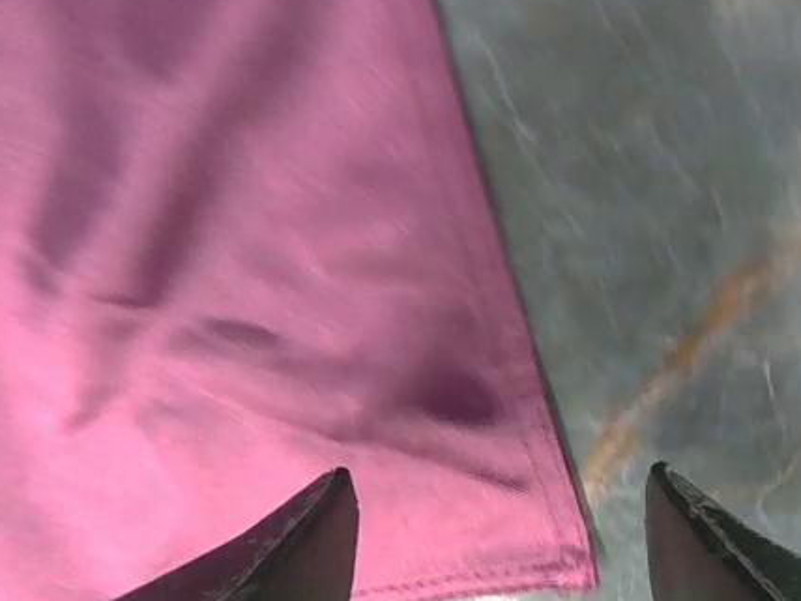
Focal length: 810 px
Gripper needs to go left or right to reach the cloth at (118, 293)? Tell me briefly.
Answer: Compared with the jaws, the cloth at (118, 293) is off to the left.
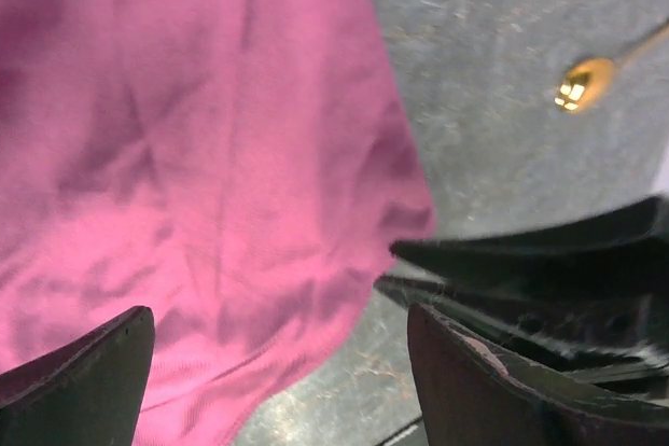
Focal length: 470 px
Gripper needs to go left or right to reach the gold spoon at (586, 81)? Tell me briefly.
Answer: Compared with the jaws, the gold spoon at (586, 81) is off to the right.
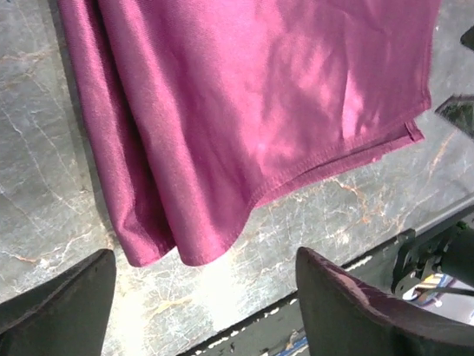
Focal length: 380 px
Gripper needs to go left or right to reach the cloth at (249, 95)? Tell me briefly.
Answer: Compared with the jaws, the cloth at (249, 95) is off to the right.
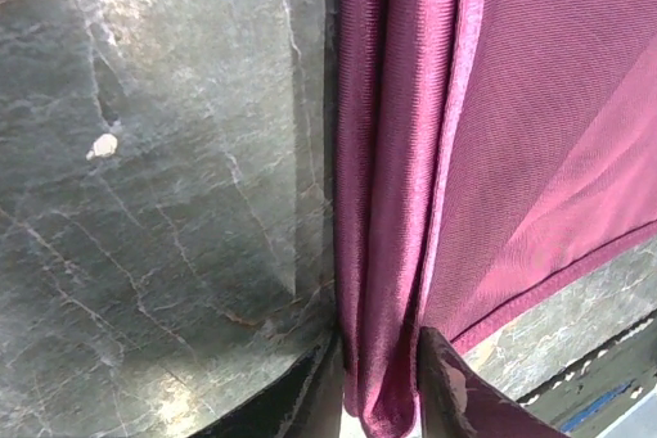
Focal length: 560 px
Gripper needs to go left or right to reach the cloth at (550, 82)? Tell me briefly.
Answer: Compared with the jaws, the cloth at (550, 82) is off to the right.
